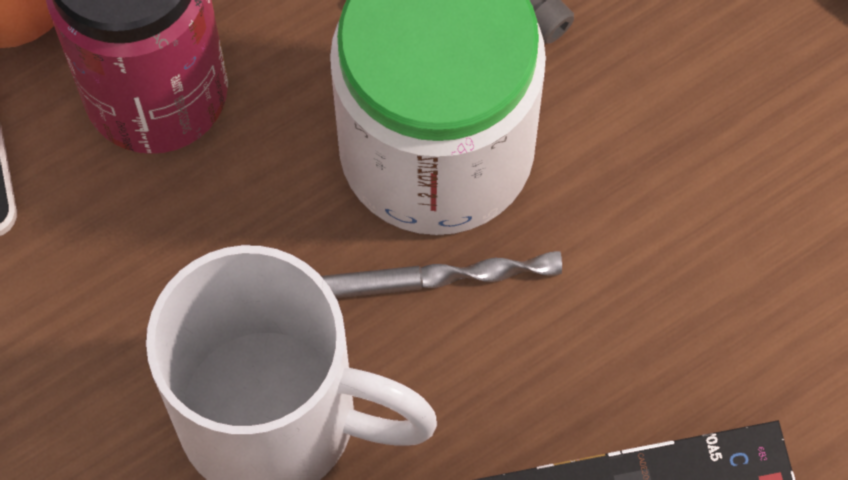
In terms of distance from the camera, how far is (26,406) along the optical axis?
34.34 inches

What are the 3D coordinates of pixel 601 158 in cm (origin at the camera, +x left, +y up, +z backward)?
(-7.6, 3.5, -91.1)

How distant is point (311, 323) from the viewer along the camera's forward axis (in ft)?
2.772

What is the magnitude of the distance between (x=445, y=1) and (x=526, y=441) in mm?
186

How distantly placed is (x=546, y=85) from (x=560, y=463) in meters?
0.184

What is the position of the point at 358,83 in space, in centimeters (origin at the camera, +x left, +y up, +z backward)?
(2.5, 5.9, -80.1)

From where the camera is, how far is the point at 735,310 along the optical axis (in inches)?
34.90

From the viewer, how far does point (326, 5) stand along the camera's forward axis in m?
0.937

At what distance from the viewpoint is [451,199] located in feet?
2.807

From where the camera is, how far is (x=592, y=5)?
0.937 meters

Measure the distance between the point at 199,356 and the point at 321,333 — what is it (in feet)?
0.184

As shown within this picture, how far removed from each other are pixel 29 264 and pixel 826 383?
338mm

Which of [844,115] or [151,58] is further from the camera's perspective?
[844,115]

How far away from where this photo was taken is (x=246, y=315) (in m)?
0.856

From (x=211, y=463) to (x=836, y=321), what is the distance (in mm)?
268

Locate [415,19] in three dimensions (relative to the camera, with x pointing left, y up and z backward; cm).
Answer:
(0.3, 8.5, -81.0)

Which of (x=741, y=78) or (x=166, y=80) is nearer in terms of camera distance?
(x=166, y=80)

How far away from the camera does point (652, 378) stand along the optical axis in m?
0.876

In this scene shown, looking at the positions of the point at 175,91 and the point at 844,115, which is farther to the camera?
the point at 844,115

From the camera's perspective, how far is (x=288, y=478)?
0.834 metres

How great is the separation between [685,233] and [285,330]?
0.574 feet
